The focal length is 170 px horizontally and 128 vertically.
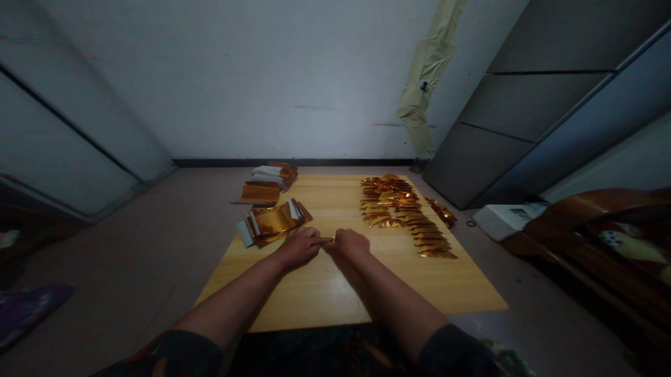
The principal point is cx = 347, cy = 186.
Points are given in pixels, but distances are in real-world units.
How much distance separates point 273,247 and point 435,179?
1.455m

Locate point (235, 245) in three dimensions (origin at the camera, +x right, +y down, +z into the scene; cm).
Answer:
(-28.3, 19.8, 41.6)

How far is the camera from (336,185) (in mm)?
658

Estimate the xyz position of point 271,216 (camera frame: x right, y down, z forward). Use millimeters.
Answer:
(-215, 114, 462)

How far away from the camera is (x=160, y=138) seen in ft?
5.051

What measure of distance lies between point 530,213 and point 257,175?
1.590m

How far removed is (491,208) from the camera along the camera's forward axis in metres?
1.128

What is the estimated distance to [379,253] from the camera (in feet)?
1.350

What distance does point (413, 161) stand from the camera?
5.719 ft

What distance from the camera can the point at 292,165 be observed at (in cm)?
63.7

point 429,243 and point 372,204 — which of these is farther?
point 372,204

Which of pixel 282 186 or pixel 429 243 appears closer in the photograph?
pixel 429 243

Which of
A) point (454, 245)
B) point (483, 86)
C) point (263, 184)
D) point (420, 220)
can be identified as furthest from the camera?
point (483, 86)

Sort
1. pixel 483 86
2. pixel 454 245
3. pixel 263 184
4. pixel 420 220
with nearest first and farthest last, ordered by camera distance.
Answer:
pixel 454 245 < pixel 420 220 < pixel 263 184 < pixel 483 86

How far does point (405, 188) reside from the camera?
659 mm

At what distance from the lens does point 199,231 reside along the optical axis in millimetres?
1175

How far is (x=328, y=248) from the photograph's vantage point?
0.388m

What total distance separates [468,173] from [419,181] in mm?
455

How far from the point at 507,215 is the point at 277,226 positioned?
1358 mm

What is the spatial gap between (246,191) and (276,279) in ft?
1.304

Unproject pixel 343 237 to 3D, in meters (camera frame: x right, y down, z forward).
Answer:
(-0.011, 0.153, 0.373)

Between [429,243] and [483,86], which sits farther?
[483,86]

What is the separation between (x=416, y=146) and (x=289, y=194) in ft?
5.409
